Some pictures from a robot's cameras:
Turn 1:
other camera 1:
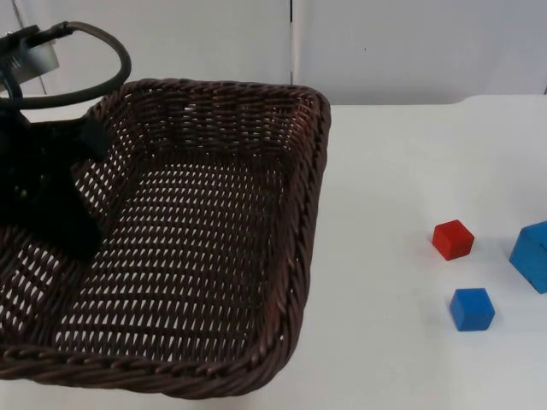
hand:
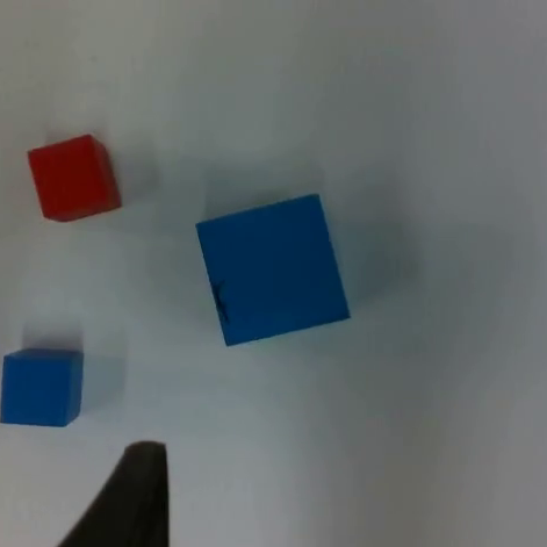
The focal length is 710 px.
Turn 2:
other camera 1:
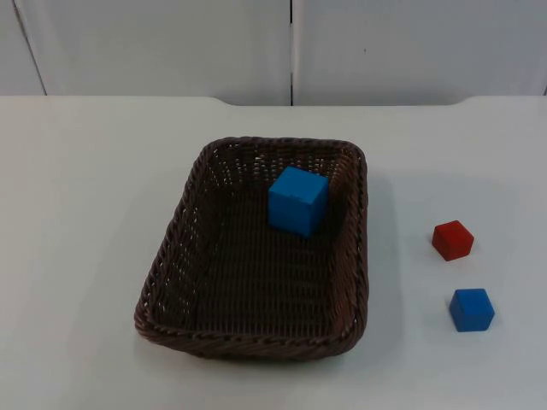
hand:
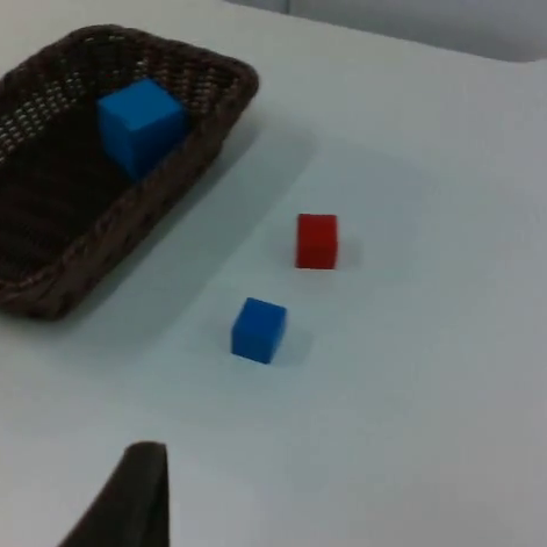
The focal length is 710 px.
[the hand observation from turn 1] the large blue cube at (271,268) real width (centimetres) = 5
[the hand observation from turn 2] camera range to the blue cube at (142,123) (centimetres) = 54
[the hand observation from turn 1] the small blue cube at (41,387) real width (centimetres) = 3
